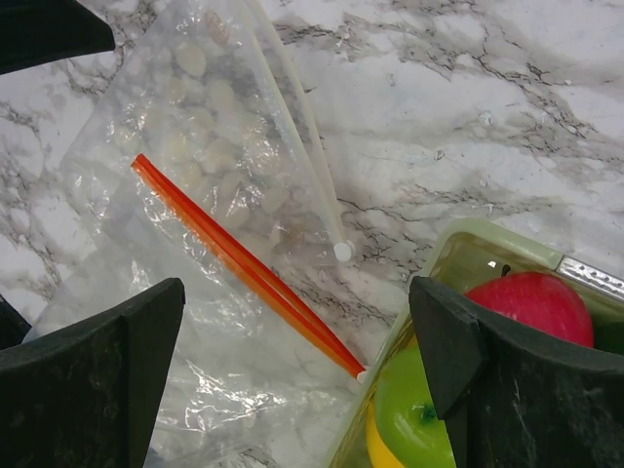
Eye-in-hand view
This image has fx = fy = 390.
In this photo, of the spot at (545,402) and the spot at (288,128), the one closer to the camera is the spot at (545,402).
The straight-line distance between the spot at (398,292) and the spot at (416,182) is 9.4 cm.
The spot at (462,22) is at a depth of 31.0 cm.
The spot at (366,432) is more remote from the camera than the spot at (515,379) by 22.1 cm.
From the lens, the spot at (416,182) is about 32.2 cm away.
